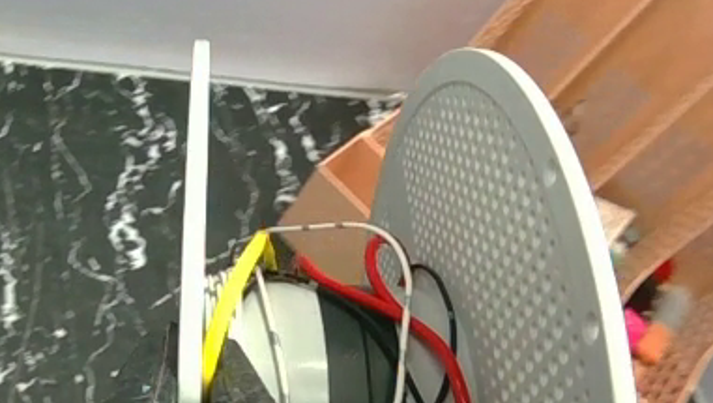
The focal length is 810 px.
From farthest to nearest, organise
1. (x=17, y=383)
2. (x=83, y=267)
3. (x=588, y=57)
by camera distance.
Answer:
(x=588, y=57)
(x=83, y=267)
(x=17, y=383)

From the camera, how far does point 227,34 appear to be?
0.752 m

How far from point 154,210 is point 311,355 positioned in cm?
48.8

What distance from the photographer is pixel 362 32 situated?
31.78 inches

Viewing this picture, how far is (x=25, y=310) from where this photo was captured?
0.537 meters

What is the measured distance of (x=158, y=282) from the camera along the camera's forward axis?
60.4 cm

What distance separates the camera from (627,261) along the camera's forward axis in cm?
79.9

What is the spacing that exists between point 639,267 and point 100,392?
47.7cm

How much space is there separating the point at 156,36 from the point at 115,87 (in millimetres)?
62

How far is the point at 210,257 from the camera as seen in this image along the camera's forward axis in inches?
25.24

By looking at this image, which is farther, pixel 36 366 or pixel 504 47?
pixel 504 47

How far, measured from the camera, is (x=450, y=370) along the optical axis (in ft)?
0.565

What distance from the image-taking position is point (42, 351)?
526mm

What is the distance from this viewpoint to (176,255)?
24.67 inches

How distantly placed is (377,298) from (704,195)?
0.683 metres

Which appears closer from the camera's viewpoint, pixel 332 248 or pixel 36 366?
pixel 36 366

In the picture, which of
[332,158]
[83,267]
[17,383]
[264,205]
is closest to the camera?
[17,383]

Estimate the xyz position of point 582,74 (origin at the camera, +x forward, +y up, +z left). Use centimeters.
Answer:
(83.0, 11.9, -20.9)

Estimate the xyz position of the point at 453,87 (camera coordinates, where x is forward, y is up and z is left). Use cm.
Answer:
(19.9, 2.6, -2.2)

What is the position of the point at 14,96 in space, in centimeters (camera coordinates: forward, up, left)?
(63.8, 8.8, 28.2)

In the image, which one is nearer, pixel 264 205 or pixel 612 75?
pixel 264 205

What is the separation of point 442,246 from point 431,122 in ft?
0.110

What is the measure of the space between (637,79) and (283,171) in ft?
1.097
